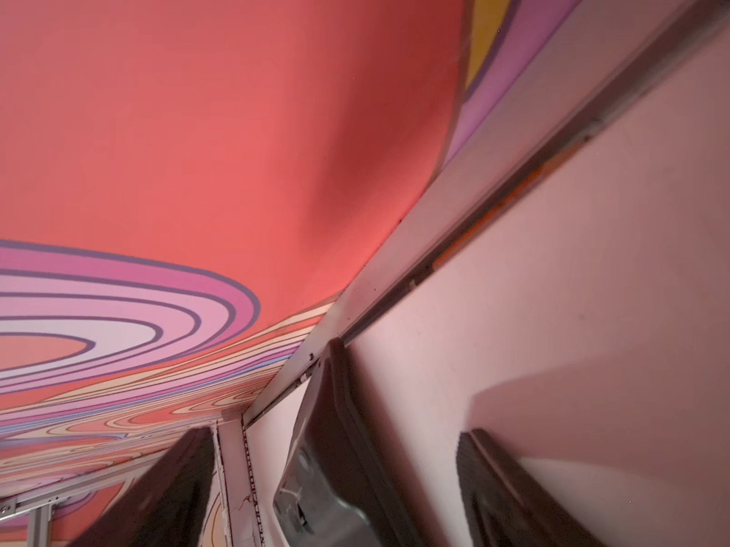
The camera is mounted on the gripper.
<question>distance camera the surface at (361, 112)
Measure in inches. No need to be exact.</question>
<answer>Approximately 4 inches.</answer>
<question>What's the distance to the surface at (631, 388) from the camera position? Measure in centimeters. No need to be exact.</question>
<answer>Looks like 7 centimeters.</answer>
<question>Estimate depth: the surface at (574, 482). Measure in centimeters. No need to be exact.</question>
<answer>Close to 8 centimeters.</answer>
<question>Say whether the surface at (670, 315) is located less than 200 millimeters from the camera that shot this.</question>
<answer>yes</answer>
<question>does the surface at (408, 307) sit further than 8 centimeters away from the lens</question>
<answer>yes</answer>
